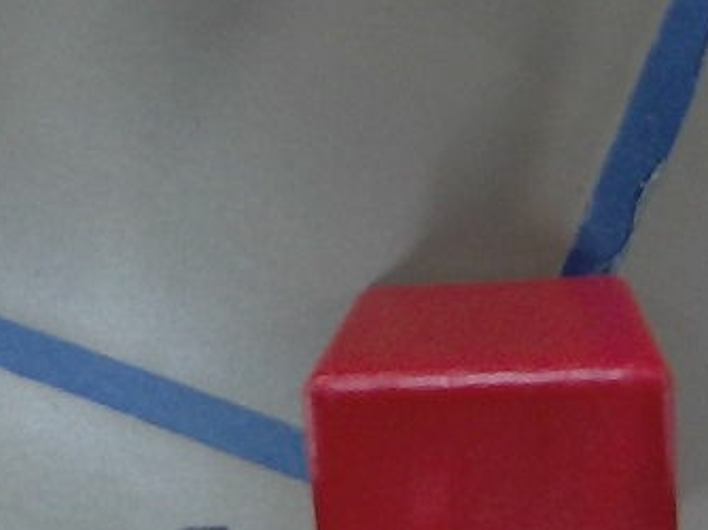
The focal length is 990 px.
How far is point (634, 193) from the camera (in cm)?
17.2
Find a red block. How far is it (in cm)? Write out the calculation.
Position in the image: (494, 499)
Edges: (314, 499), (672, 484)
Size in the image = sqrt((672 - 314)**2 + (499 - 484)**2) = 358 px
Physical size ~ 4.7 cm
Depth = focal length * physical size / size in the image = 990 * 4.7 / 358 = 13.0 cm
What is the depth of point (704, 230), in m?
0.17
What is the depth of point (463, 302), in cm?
16.4
